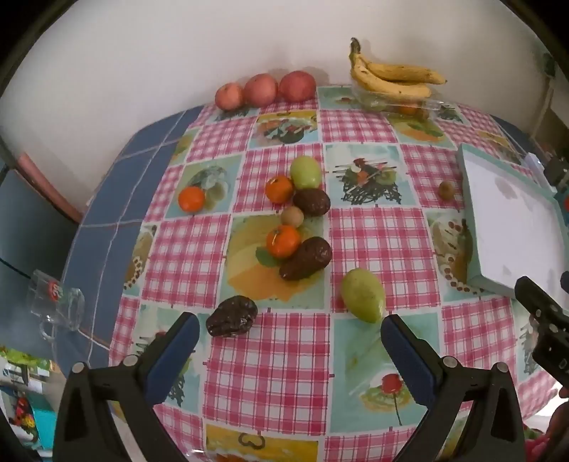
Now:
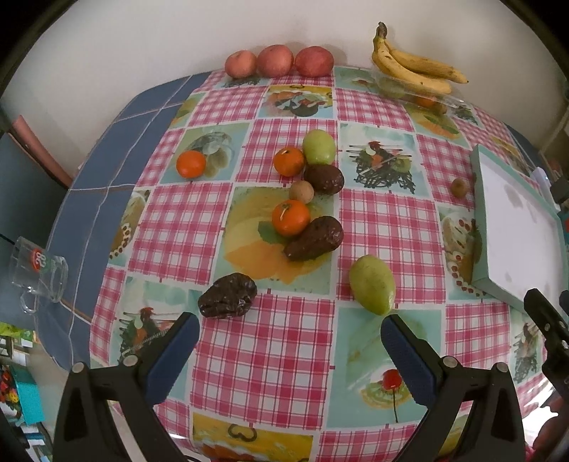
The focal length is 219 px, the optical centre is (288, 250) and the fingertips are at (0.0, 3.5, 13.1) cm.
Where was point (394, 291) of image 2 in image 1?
[384, 300]
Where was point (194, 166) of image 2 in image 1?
[194, 201]
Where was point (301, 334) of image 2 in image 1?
[300, 347]
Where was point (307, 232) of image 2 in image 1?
[298, 254]
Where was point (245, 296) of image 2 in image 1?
[246, 315]
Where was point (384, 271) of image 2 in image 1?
[373, 282]
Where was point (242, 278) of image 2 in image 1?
[242, 299]
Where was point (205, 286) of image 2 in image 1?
[211, 309]
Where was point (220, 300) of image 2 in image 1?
[224, 320]
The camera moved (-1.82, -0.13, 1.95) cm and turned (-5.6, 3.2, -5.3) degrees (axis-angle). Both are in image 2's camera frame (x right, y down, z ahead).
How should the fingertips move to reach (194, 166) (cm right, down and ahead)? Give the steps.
Same point in image 1: (194, 201)
Lens distortion: too large to triangulate
Depth ~ 23.4 cm
Right of the camera ~ -11.4 cm
Down from the camera ~ -10.2 cm
Offset = (right, down, depth) - fingertips = (-11.4, -10.2, 23.4) - (0.0, 3.5, 13.1) = (-11.4, -13.7, 10.3) cm
Between the fingers? no
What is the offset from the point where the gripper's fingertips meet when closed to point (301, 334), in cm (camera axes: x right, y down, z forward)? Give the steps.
Same point in image 1: (300, 347)
Lens distortion: small
Without the rotation = (300, 347) rotated by (5.6, -3.2, 5.3) degrees = (280, 322)
Shift in x = 280 - 301 = -21 px
Pixels from centre = 280 - 288 = -8 px
Depth = (focal length * move right - pixels from centre * move ahead) / shift = (219 * (-1.82) - (-8) * 1.95) / (-21) = (-398.58 - (-15.6)) / (-21) = -382.98 / (-21) = 18.2 cm
Right of the camera ~ 1.2 cm
Down from the camera ~ 7.5 cm
Offset = (right, down, depth) - fingertips = (1.2, 7.5, 18.2) - (0.0, 3.5, 13.1) = (1.2, 4.0, 5.1) cm
Between the fingers? no
